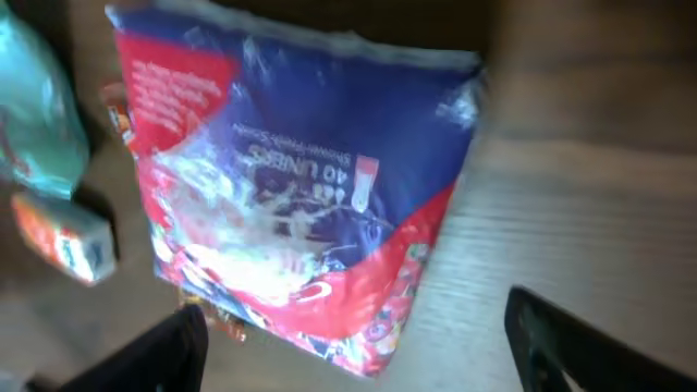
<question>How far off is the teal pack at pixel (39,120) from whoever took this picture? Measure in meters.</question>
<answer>~0.214 m</answer>
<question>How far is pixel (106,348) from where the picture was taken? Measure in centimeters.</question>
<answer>~38.6 cm</answer>
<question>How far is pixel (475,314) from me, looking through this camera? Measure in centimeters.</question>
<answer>~17.4 cm</answer>
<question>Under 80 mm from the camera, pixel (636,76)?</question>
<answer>No</answer>
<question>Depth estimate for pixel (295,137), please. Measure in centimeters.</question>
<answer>~11.2 cm</answer>
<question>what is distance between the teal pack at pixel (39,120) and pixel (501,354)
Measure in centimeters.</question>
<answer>~29.6 cm</answer>
